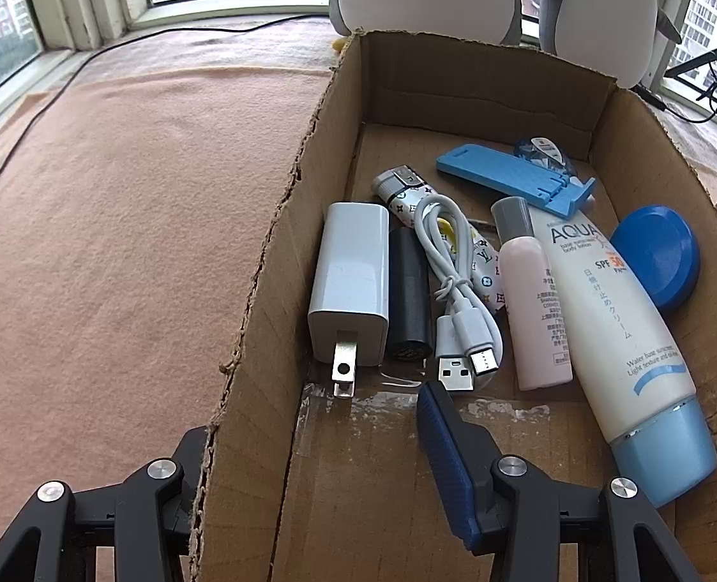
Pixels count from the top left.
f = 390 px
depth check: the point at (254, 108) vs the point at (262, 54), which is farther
the point at (262, 54)
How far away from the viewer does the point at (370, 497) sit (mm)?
about 112mm
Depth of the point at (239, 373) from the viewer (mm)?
about 73mm
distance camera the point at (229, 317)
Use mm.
about 152mm
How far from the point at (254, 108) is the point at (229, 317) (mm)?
about 163mm
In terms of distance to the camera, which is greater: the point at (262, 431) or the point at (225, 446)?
the point at (262, 431)
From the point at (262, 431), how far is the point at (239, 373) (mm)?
about 23mm
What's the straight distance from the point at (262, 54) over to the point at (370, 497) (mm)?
about 357mm
